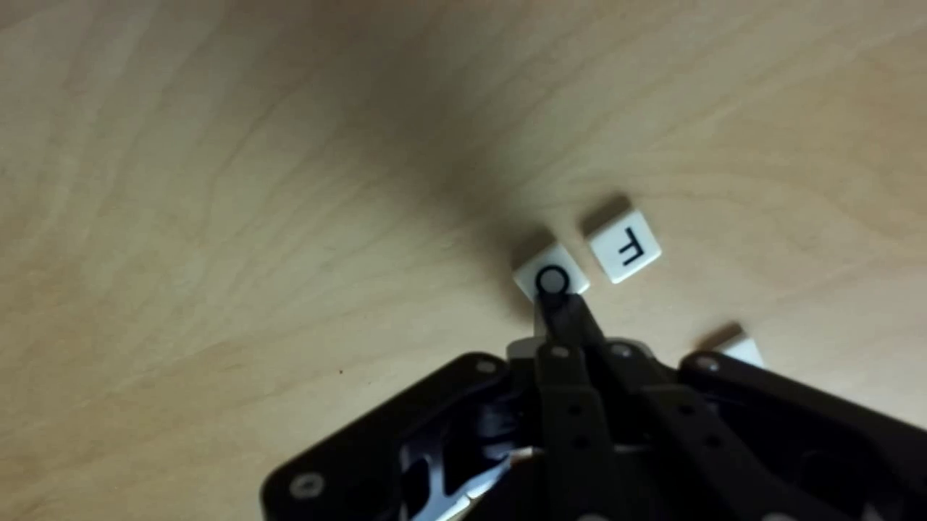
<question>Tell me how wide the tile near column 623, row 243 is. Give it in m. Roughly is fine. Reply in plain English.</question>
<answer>It's about 0.02 metres across.</answer>
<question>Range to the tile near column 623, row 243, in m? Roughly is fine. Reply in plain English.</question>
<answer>Its depth is about 0.17 metres.</answer>
